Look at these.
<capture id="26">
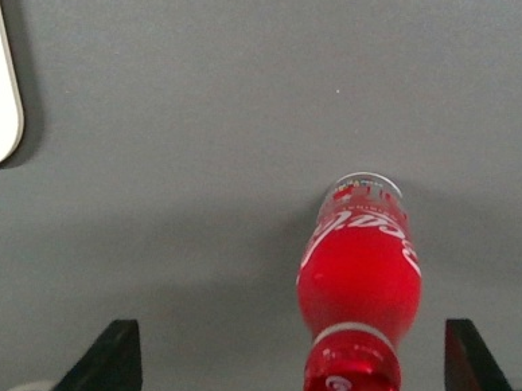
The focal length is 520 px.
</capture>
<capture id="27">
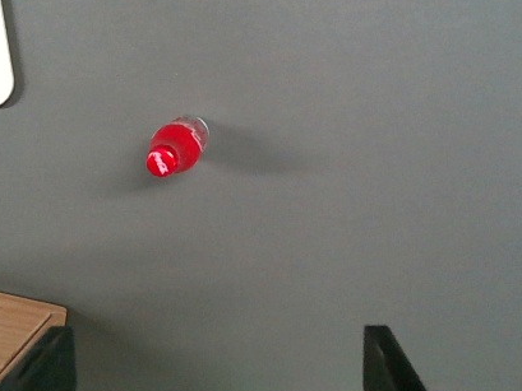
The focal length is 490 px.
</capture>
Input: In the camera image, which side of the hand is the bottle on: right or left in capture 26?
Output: right
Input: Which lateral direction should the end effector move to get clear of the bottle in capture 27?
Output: right
